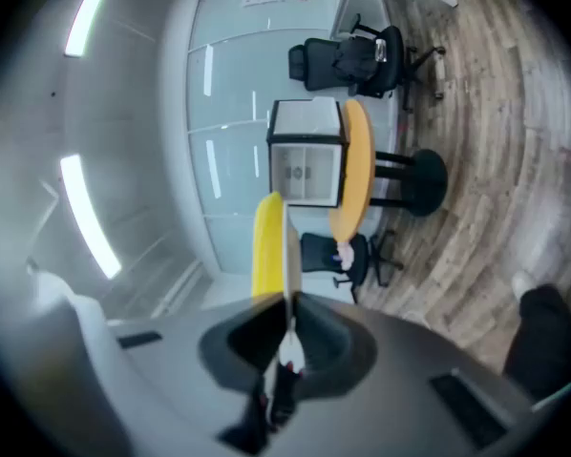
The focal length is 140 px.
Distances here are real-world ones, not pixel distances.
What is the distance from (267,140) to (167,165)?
5.604 ft

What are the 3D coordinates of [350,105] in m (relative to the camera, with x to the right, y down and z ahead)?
(0.359, -0.680, 0.601)

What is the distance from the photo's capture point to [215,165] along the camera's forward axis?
58.12 inches

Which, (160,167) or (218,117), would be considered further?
(160,167)

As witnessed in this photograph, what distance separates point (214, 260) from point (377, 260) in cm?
232.2

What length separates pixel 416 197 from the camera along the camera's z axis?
91.2cm

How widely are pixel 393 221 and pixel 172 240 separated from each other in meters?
3.090

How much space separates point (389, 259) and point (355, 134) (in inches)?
53.12

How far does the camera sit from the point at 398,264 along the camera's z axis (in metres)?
1.115

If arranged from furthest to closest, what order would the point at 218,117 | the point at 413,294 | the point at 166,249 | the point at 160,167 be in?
1. the point at 166,249
2. the point at 160,167
3. the point at 218,117
4. the point at 413,294

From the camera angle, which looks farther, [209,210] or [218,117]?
[209,210]

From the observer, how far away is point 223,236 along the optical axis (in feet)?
6.400

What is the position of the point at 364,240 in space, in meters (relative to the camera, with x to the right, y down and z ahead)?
(0.752, 0.123, 1.270)

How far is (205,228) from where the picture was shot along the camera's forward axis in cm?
191.6

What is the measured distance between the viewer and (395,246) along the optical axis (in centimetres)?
123.4

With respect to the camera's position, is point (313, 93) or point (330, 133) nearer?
point (330, 133)

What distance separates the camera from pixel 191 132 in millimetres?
1292

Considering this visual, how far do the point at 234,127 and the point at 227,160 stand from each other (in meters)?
0.364

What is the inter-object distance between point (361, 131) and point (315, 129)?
0.249 m

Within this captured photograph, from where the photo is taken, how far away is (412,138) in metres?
0.889

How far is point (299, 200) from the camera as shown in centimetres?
95.6

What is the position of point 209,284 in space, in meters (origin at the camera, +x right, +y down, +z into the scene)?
(-1.330, 0.992, 2.288)

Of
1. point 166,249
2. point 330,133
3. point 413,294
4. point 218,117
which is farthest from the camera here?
point 166,249
